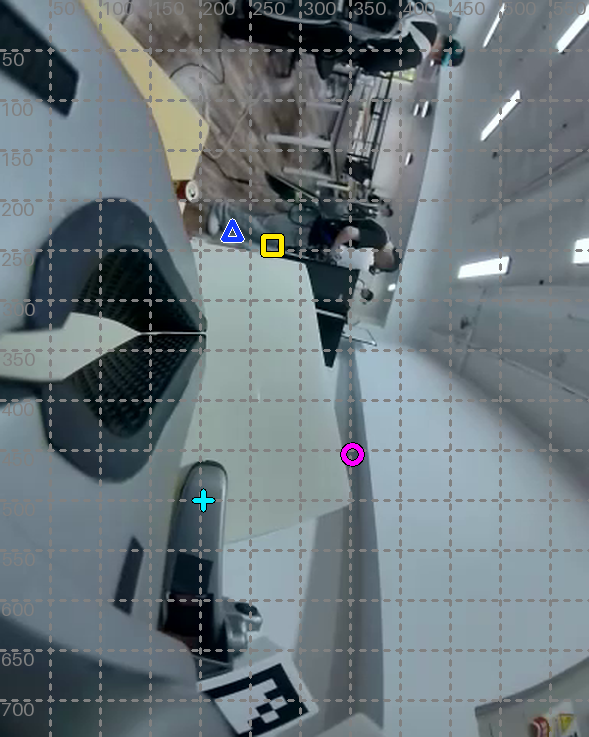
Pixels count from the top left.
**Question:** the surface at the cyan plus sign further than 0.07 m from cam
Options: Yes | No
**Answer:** Yes

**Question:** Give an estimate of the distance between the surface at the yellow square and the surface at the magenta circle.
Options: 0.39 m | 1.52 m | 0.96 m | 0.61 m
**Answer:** 1.52 m

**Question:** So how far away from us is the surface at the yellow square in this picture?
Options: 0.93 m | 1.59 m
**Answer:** 1.59 m

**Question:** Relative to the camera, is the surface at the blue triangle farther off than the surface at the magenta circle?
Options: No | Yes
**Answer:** Yes

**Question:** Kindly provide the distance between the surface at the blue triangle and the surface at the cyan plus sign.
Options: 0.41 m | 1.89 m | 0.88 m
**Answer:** 1.89 m

